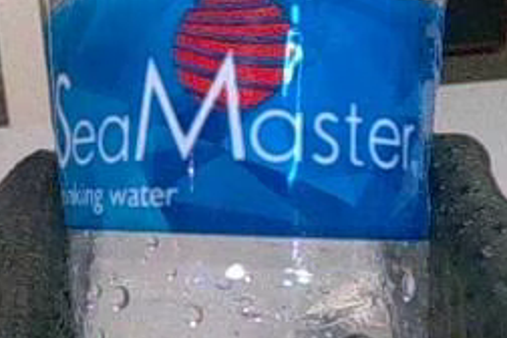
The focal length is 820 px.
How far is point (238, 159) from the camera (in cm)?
7.7
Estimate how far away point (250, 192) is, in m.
0.077
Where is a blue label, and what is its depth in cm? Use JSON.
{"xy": [248, 99], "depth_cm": 7.7}
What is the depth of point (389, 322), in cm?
8.1
